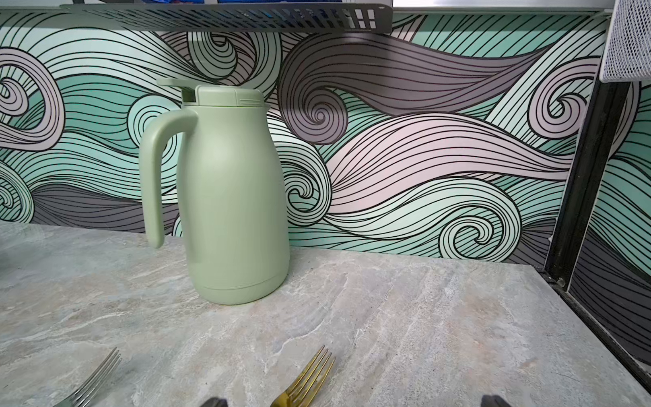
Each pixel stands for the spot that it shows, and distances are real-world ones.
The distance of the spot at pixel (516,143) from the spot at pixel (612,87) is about 13.0cm.
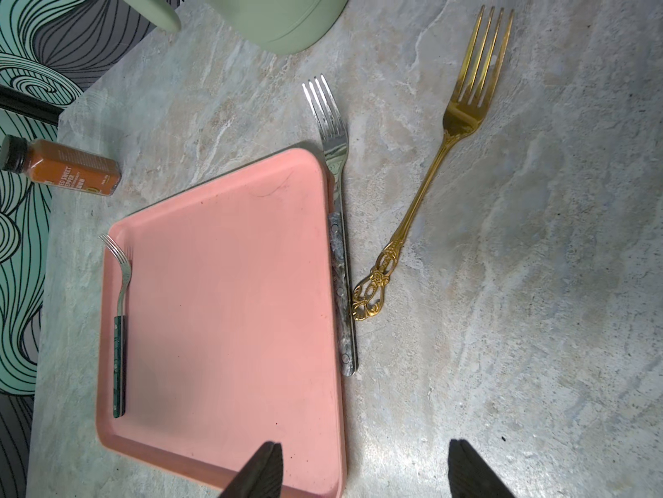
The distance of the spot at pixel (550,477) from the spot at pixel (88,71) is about 80.7cm.
